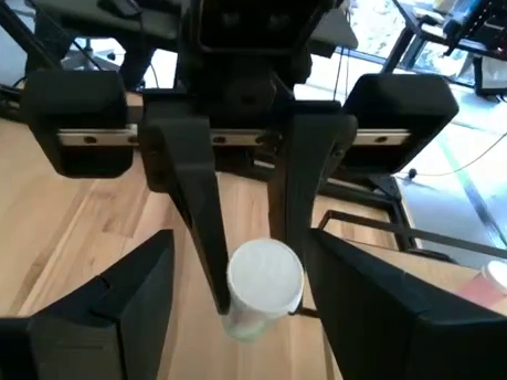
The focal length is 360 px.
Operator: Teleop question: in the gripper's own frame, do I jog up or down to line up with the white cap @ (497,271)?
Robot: Move down.
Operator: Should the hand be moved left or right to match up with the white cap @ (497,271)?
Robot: Easy: right.
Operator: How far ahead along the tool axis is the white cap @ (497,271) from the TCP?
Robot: 0.141 meters along the approach axis.
